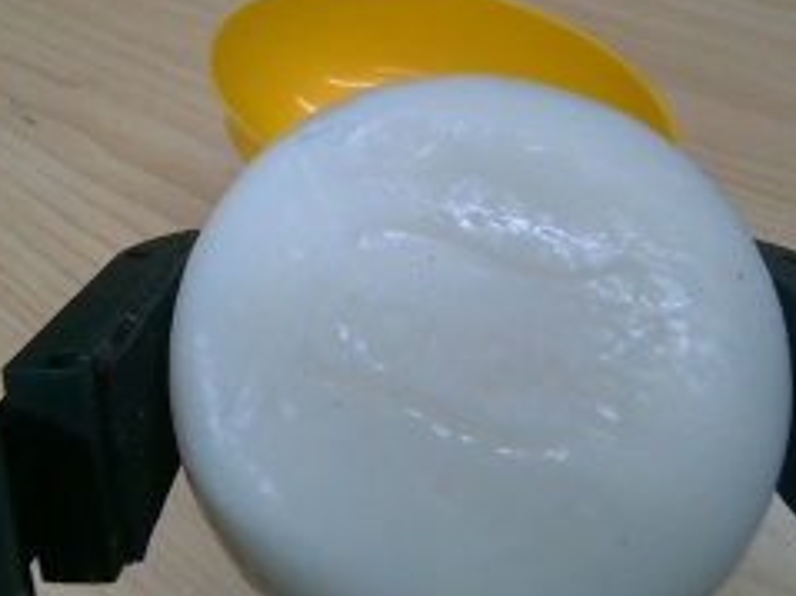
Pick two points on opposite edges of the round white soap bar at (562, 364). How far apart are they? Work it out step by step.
True size ≈ 6.2 cm
Opposite edges: (171, 364), (787, 364)
Size in pixels = 787 - 171 = 616 px
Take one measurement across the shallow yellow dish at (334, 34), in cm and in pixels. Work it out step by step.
True size ≈ 10.4 cm
Opposite edges: (211, 70), (610, 52)
Size in pixels = √((610 - 211)² + (70 - 52)²) = 399 px
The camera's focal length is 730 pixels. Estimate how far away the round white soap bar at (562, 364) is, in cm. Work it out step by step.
Depth = focal length × true size / size in pixels = 730 × 6.2 / 616 = 7.3 cm
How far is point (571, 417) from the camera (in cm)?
6.7
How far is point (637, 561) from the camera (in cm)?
6.4
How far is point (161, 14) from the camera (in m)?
0.288
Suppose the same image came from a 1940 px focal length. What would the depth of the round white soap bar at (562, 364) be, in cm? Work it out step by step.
Depth = focal length × true size / size in pixels = 1940 × 6.2 / 616 = 19.5 cm
